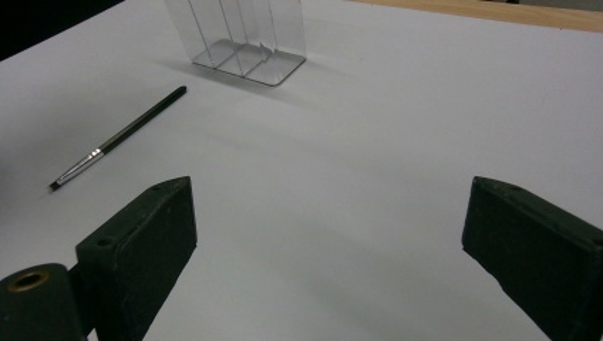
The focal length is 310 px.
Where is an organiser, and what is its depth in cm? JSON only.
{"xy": [245, 43], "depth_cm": 27.8}
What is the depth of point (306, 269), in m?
0.179
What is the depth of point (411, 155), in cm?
22.4
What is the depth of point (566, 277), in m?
0.065
